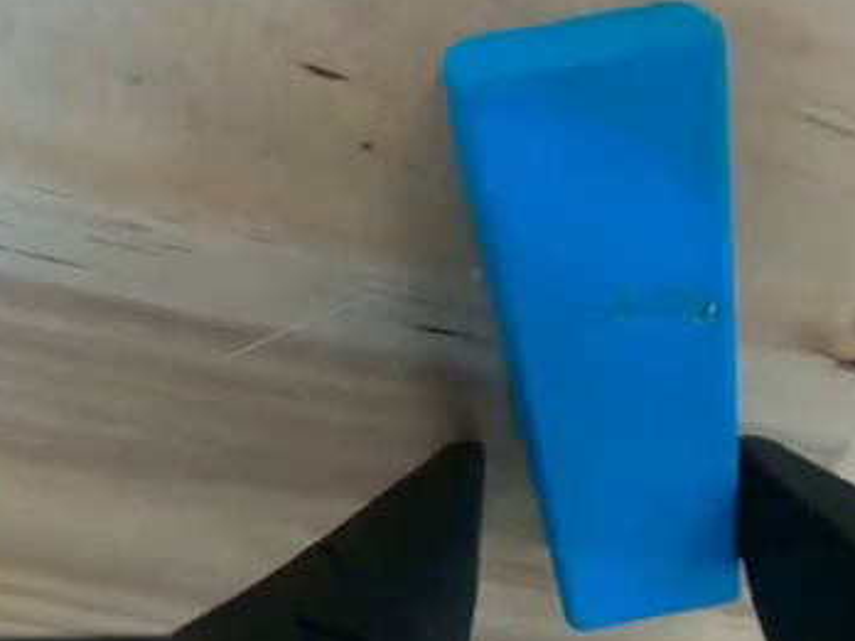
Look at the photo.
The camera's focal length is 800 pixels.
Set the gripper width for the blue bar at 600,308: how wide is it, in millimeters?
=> 24 mm wide.
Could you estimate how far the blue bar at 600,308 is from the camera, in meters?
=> Maybe 0.078 m.
